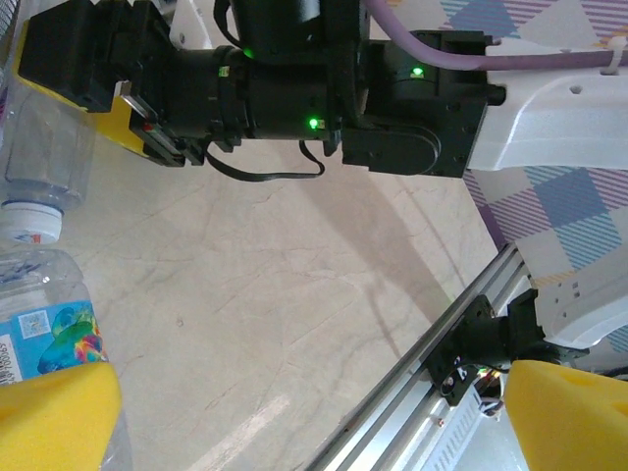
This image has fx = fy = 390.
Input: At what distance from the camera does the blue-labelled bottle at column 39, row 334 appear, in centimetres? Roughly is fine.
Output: 20 centimetres, roughly.
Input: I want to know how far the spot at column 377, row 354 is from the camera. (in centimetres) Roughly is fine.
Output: It's 44 centimetres away.
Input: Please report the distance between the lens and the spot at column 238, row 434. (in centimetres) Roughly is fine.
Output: About 31 centimetres from the camera.
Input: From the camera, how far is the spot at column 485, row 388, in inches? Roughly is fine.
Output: The depth is 21 inches.
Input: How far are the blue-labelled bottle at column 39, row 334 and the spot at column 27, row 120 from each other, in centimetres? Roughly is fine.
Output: 14 centimetres or so.
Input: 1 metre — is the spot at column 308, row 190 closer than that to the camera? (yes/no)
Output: Yes.
